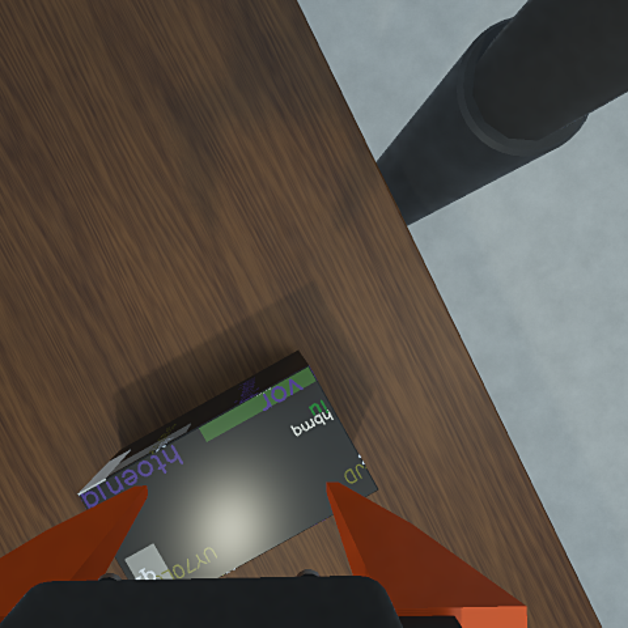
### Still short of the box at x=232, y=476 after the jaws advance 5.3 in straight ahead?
No.

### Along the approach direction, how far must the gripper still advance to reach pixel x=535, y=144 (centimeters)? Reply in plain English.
For the fingertips to be even with pixel x=535, y=144, the arm must advance 12.6 cm.

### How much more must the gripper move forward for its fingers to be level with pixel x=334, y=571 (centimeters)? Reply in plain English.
The remaining forward travel before the fingers are even with pixel x=334, y=571 is 15.7 cm.

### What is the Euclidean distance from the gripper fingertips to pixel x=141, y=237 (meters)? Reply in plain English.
The gap between the jaw tips and pixel x=141, y=237 is about 0.203 m.

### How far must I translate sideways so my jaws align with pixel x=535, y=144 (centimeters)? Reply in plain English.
The off-center distance of pixel x=535, y=144 from the gripper centerline is 18.5 cm right.

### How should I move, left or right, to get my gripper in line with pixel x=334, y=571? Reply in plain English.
The side of the gripper that pixel x=334, y=571 is on is the right.

